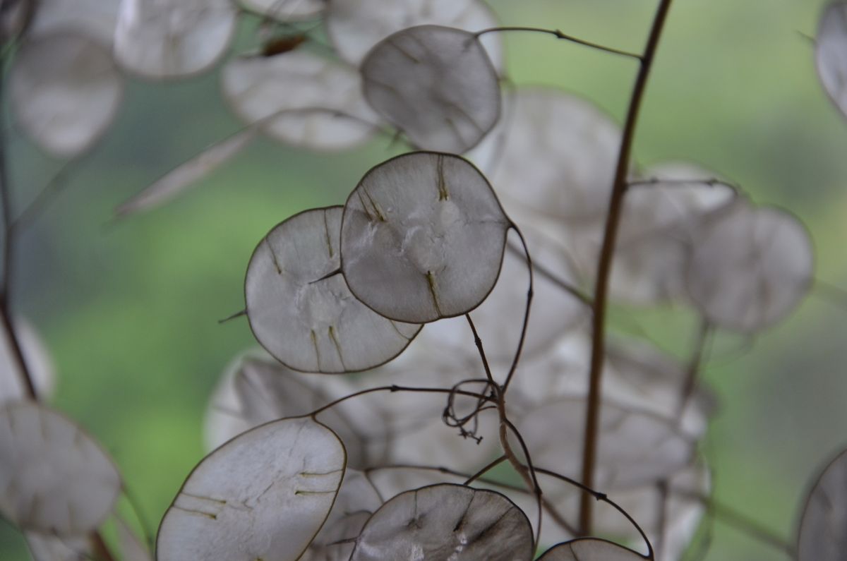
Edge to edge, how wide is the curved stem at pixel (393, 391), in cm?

0.1

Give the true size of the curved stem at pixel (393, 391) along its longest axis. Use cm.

3.6

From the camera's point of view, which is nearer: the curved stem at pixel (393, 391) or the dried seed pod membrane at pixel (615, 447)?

curved stem

